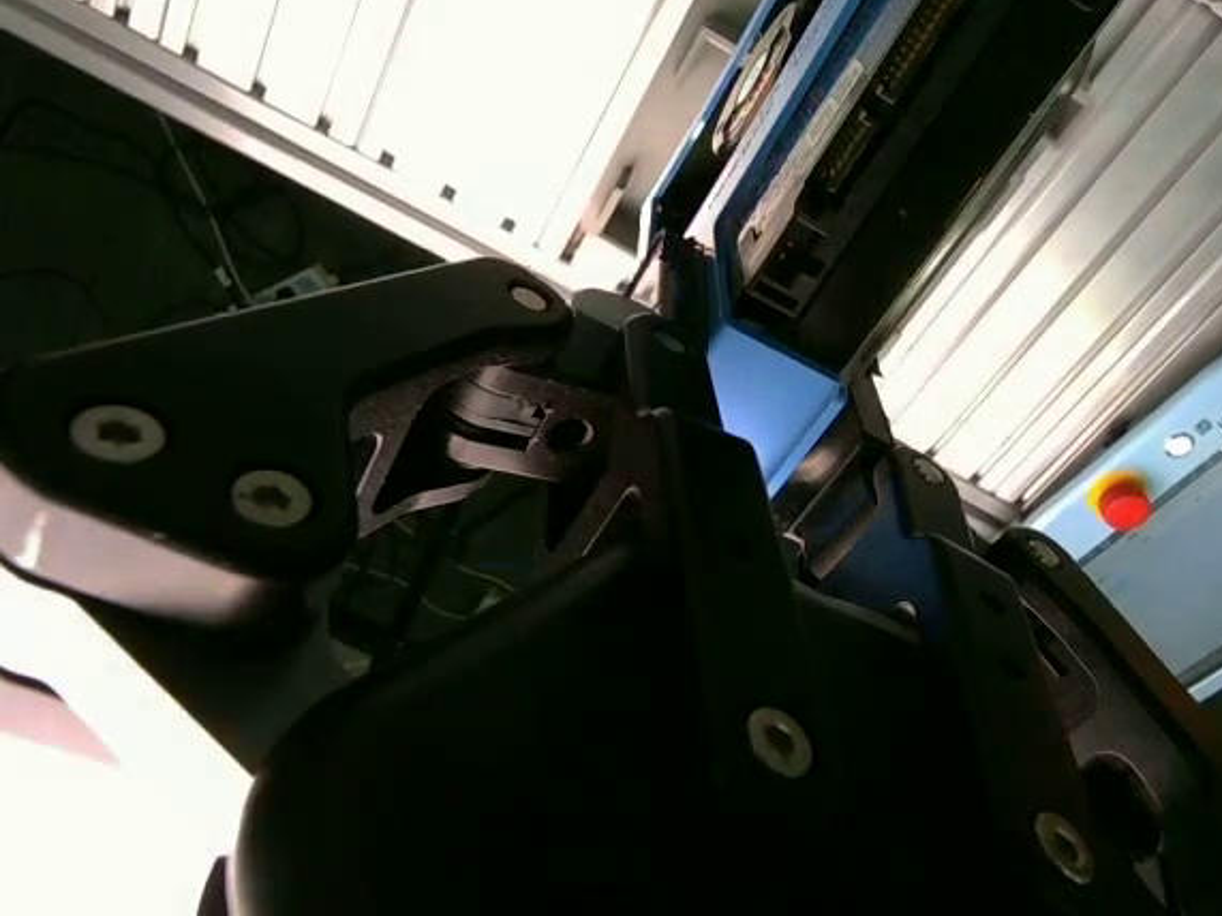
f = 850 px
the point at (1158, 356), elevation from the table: 0 millimeters
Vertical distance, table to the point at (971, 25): 364 millimeters
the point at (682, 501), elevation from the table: 422 millimeters
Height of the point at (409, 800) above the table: 456 millimeters
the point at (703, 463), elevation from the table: 415 millimeters
